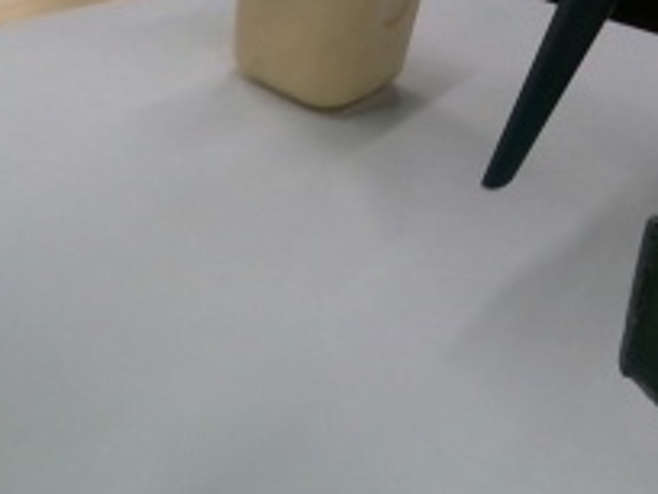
[INFO] the surface at column 356, row 179 depth (from camera): 33.4 cm
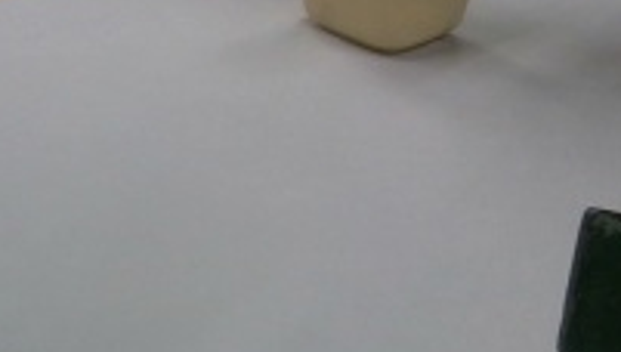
[INFO] the surface at column 532, row 180 depth (from camera): 31.8 cm
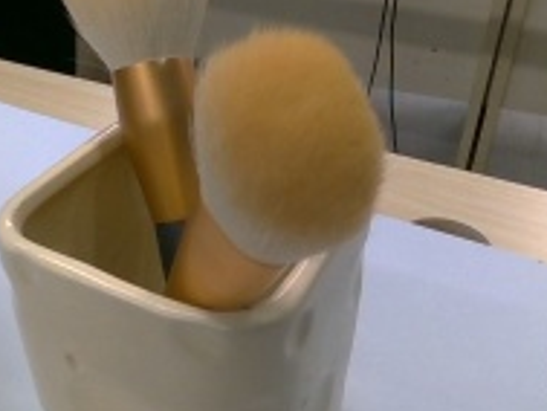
[INFO] the surface at column 409, row 125 depth (from camera): 152.3 cm
